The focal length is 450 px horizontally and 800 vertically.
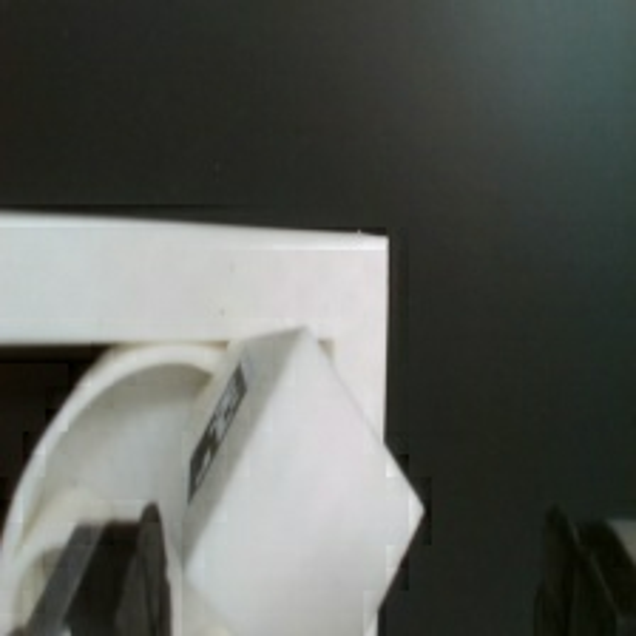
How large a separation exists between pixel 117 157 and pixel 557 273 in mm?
195

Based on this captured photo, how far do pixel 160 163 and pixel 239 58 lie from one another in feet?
0.120

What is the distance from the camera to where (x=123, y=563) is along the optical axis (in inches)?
2.86

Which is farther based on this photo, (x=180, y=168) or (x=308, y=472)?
(x=180, y=168)

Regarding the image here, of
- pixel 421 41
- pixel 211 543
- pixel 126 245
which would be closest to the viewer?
pixel 211 543

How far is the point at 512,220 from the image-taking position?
0.207 meters

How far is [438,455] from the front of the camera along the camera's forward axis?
204 mm

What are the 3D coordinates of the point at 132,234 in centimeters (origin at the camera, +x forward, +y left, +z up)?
(13.4, 5.7, 1.3)

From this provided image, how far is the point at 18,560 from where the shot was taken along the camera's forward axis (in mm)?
136

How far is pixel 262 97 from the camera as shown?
171 mm

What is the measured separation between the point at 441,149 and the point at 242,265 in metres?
0.097

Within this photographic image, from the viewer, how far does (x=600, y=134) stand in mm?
217

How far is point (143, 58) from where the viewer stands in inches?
6.24

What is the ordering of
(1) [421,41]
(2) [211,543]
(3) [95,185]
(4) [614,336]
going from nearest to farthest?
1. (2) [211,543]
2. (3) [95,185]
3. (1) [421,41]
4. (4) [614,336]

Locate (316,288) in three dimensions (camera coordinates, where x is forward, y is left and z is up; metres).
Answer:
(0.152, 0.002, 0.005)

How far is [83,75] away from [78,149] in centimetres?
1.4

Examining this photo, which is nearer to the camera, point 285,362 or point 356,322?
point 285,362

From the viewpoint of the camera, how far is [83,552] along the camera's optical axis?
0.239 ft

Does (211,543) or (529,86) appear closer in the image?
(211,543)

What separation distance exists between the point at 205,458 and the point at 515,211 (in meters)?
0.159

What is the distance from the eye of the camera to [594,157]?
0.714 feet

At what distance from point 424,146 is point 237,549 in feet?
0.450

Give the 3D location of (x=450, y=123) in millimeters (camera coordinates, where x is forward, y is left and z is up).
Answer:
(194, -55, 46)
